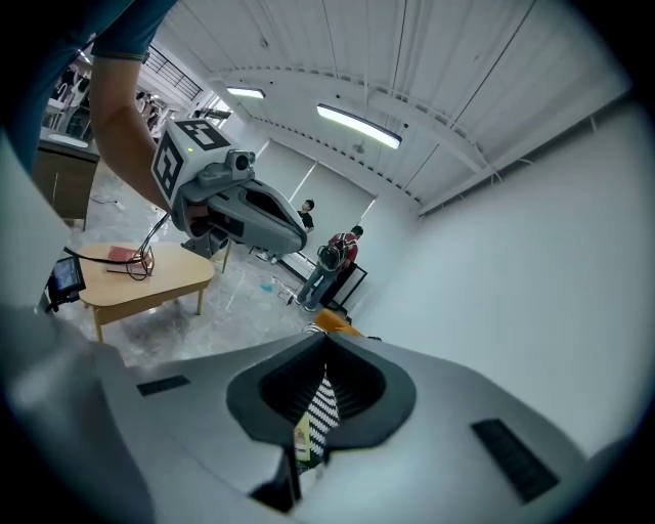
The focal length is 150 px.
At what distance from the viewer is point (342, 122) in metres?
1.527

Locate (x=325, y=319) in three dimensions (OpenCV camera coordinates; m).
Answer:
(-0.028, 0.591, 1.561)

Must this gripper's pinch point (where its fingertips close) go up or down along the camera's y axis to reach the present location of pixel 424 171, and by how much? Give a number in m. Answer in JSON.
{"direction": "up", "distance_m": 1.459}

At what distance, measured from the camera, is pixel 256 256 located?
3.088m

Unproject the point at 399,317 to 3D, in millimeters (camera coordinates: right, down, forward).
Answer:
(776, 589, 1536)

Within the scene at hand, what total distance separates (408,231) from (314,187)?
239.3 cm

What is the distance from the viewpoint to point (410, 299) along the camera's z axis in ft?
5.138

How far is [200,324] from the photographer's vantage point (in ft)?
3.381

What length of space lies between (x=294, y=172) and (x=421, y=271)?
12.020ft

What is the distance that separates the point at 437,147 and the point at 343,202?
224.9cm

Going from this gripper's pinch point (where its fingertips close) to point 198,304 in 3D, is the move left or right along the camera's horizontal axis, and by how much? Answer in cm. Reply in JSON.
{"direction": "left", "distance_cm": 112.2}

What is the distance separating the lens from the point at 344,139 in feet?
8.063

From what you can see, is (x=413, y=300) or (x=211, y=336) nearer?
(x=211, y=336)

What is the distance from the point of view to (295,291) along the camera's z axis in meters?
2.872

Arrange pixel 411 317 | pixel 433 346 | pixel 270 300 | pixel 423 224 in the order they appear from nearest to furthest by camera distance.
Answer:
pixel 433 346
pixel 411 317
pixel 270 300
pixel 423 224

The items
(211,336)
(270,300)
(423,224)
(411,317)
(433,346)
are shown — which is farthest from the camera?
(423,224)

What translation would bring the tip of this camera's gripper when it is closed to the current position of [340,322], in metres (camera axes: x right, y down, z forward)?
(0.129, 0.566, 1.436)

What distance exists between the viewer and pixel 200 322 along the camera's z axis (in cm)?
104.8

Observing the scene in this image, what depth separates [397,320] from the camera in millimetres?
1531

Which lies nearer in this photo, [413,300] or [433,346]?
[433,346]

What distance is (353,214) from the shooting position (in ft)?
10.932

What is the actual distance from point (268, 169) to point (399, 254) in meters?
3.987

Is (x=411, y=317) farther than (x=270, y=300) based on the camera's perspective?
No

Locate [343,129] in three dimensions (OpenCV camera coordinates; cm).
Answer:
(25.8, -236.3, 216.9)

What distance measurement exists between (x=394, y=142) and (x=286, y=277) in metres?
2.931

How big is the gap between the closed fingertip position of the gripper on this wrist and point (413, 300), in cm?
169.9

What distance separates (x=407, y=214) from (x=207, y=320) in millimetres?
3636
